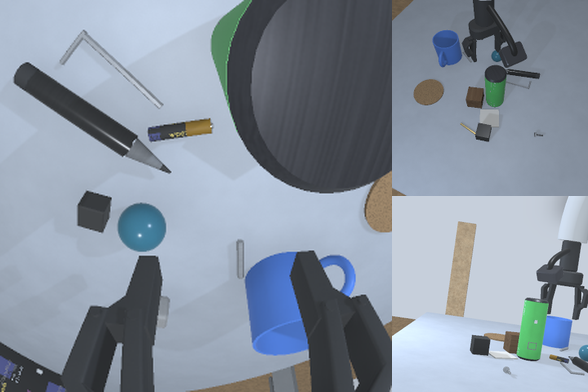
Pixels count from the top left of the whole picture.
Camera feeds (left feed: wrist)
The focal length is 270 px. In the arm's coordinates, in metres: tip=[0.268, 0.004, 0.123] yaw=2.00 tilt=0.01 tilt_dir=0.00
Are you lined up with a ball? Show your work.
Ball: at (142, 227)
Going straight down, the gripper lands at: (218, 168)
Offset right in the image ≈ -0.057 m
Offset up in the image ≈ -0.029 m
Image right, in the arm's axes = (cos(yaw), sin(yaw)) = (cos(2.00), sin(2.00)) = (-0.416, 0.909)
Image up, in the arm's axes = (-sin(yaw), cos(yaw)) = (-0.909, -0.416)
Move = offset right * image right + offset up * image up = -0.057 * (-0.416, 0.909) + (-0.029) * (-0.909, -0.416) = (0.050, -0.040) m
Target = tip + move = (0.268, 0.004) + (0.050, -0.040) = (0.318, -0.036) m
Length of the move = sqrt(0.050^2 + (-0.040)^2) = 0.064 m
Lined up (within 0.02 m)? 0.064 >= 0.02, so no
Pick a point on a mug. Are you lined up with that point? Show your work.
Mug: at (282, 304)
Going straight down, the gripper lands at: (218, 168)
Offset right in the image ≈ 0.054 m
Offset up in the image ≈ -0.099 m
Image right, in the arm's axes = (cos(yaw), sin(yaw)) = (cos(2.00), sin(2.00)) = (-0.416, 0.909)
Image up, in the arm's axes = (-sin(yaw), cos(yaw)) = (-0.909, -0.416)
Move = offset right * image right + offset up * image up = 0.054 * (-0.416, 0.909) + (-0.099) * (-0.909, -0.416) = (0.068, 0.090) m
Target = tip + move = (0.268, 0.004) + (0.068, 0.090) = (0.336, 0.094) m
Length of the move = sqrt(0.068^2 + 0.090^2) = 0.113 m
Lined up (within 0.02 m)? 0.113 >= 0.02, so no
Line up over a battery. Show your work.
Battery: at (181, 130)
Going straight down, the gripper lands at: (218, 168)
Offset right in the image ≈ -0.026 m
Offset up in the image ≈ 0.036 m
Image right, in the arm's axes = (cos(yaw), sin(yaw)) = (cos(2.00), sin(2.00)) = (-0.416, 0.909)
Image up, in the arm's axes = (-sin(yaw), cos(yaw)) = (-0.909, -0.416)
Move = offset right * image right + offset up * image up = -0.026 * (-0.416, 0.909) + 0.036 * (-0.909, -0.416) = (-0.022, -0.039) m
Target = tip + move = (0.268, 0.004) + (-0.022, -0.039) = (0.246, -0.035) m
Length of the move = sqrt((-0.022)^2 + (-0.039)^2) = 0.045 m
Already lined up (within 0.02 m)? 0.045 >= 0.02, so no
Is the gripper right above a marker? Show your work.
Marker: at (85, 116)
Going straight down, the gripper lands at: (218, 168)
Offset right in the image ≈ -0.090 m
Offset up in the image ≈ 0.052 m
Image right, in the arm's axes = (cos(yaw), sin(yaw)) = (cos(2.00), sin(2.00)) = (-0.416, 0.909)
Image up, in the arm's axes = (-sin(yaw), cos(yaw)) = (-0.909, -0.416)
Move = offset right * image right + offset up * image up = -0.090 * (-0.416, 0.909) + 0.052 * (-0.909, -0.416) = (-0.010, -0.103) m
Target = tip + move = (0.268, 0.004) + (-0.010, -0.103) = (0.258, -0.099) m
Length of the move = sqrt((-0.010)^2 + (-0.103)^2) = 0.103 m
Lined up (within 0.02 m)? 0.103 >= 0.02, so no
